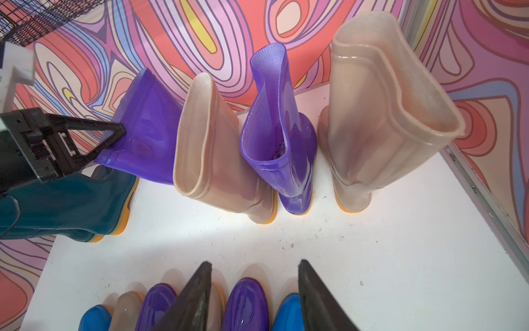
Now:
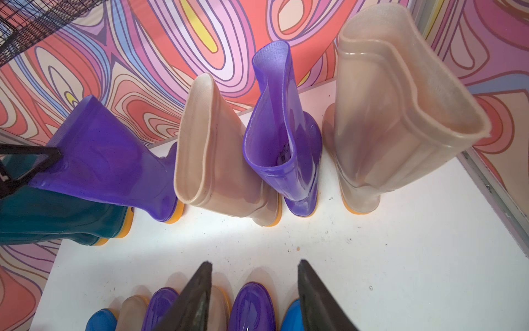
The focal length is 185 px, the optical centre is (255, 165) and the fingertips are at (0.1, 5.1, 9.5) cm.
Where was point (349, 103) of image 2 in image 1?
[342, 104]
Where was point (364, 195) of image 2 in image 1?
[355, 193]
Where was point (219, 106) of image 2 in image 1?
[218, 105]
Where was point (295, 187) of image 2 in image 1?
[289, 182]
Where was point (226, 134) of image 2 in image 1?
[224, 132]
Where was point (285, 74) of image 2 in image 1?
[281, 75]
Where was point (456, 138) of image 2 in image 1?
[435, 135]
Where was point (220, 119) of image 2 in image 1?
[219, 116]
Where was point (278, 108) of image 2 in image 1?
[274, 107]
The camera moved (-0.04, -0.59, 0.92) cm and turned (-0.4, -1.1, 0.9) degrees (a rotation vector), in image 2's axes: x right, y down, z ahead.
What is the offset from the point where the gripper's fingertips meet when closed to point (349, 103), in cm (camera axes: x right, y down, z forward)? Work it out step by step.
Match in image 1: (342, 104)
Lens distortion: small
Without the rotation = (342, 104) rotated by (0.4, 1.1, -0.9) degrees = (346, 101)
Disparity in x = 346 - 349 = -3 px, too small to triangulate
Depth ≈ 23.0 cm
Right of the camera ≈ 11.8 cm
Down from the camera ≈ -7.2 cm
From the fingertips = (right, down, depth) - fingertips = (11.8, -7.2, 23.0) - (0.1, 5.1, 9.5) = (11.7, -12.3, 13.5) cm
Between the fingers? no
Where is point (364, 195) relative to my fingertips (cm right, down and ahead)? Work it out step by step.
Match in image 1: (355, 193)
Lens distortion: small
Without the rotation = (355, 193) rotated by (0.4, 1.1, -0.9) degrees = (360, 190)
Disparity in y = 190 - 195 = -5 px, too small to triangulate
Depth ≈ 28.0 cm
Right of the camera ≈ 16.5 cm
Down from the camera ≈ 4.2 cm
From the fingertips = (right, down, depth) - fingertips = (16.5, 4.2, 28.0) - (0.1, 5.1, 9.5) = (16.4, -0.9, 18.5) cm
Between the fingers? no
